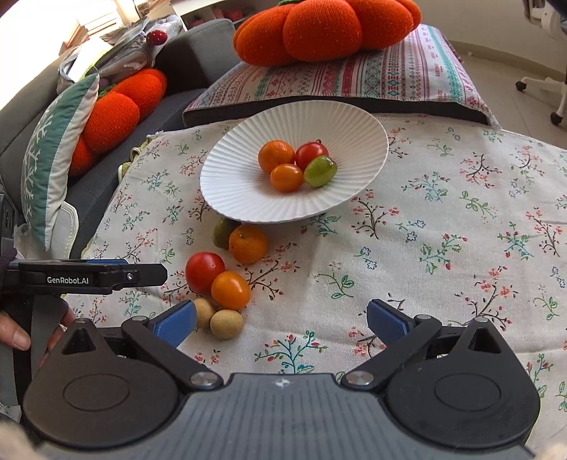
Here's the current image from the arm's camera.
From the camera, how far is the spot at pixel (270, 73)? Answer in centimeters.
40.9 centimeters
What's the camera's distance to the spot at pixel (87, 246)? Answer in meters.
0.382 meters
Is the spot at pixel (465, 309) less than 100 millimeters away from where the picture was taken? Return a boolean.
false
